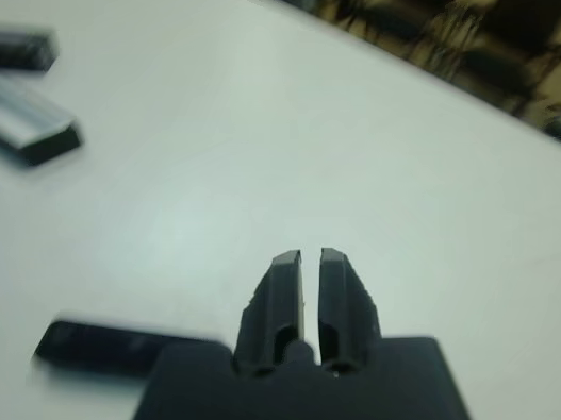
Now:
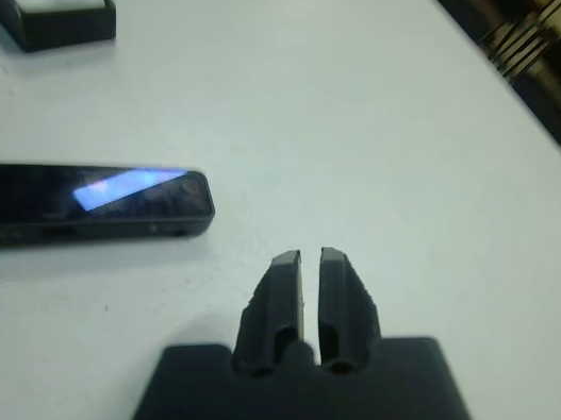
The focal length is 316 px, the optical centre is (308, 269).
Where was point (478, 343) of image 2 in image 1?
[412, 275]
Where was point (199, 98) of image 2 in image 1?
[147, 164]
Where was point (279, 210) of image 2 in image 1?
[218, 219]
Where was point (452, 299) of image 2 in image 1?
[381, 247]
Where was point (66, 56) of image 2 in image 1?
[52, 166]
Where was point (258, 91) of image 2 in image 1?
[189, 147]
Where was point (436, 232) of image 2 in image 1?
[359, 202]
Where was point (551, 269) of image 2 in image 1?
[486, 203]
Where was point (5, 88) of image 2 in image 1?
[19, 196]
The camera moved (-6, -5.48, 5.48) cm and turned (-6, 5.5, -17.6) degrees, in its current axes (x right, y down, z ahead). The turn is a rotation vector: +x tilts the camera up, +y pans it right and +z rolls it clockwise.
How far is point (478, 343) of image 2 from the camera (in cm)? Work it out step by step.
Same point in image 1: (412, 275)
Lens distortion: small
With the camera's turn undone = (412, 275) rotated by (6, -5.5, 17.6) degrees = (378, 268)
Parallax in x = 378 - 478 = -100 px
Pixels from centre = 378 - 308 = 70 px
Depth = (focal length * move right - pixels from centre * move ahead) / parallax = (316 * (-6) - 70 * 5.48) / (-100) = (-1896 - 383.6) / (-100) = -2279.6 / (-100) = 22.8 cm
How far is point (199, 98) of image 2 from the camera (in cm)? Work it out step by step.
Same point in image 1: (147, 164)
Lens distortion: small
With the camera's turn undone = (147, 164) rotated by (6, -5.5, 17.6) degrees = (147, 65)
Parallax in x = 147 - 199 = -52 px
Pixels from centre = 147 - 308 = -161 px
Depth = (focal length * move right - pixels from centre * move ahead) / parallax = (316 * (-6) - (-161) * 5.48) / (-52) = (-1896 - (-882.28)) / (-52) = -1013.72 / (-52) = 19.5 cm
